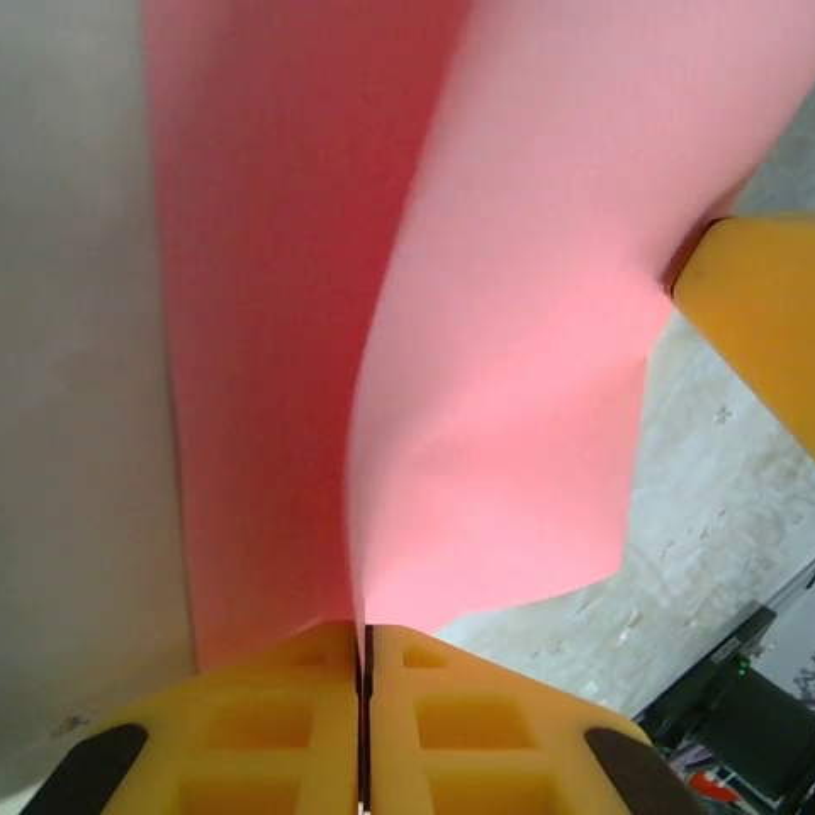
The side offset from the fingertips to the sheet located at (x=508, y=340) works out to 20 mm to the right.
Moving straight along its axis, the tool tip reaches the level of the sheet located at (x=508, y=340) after 21 mm.
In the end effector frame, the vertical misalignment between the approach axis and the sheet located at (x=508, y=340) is 39 mm up.
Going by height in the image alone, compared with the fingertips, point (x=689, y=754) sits lower.
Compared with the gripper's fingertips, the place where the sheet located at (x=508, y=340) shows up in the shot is higher.
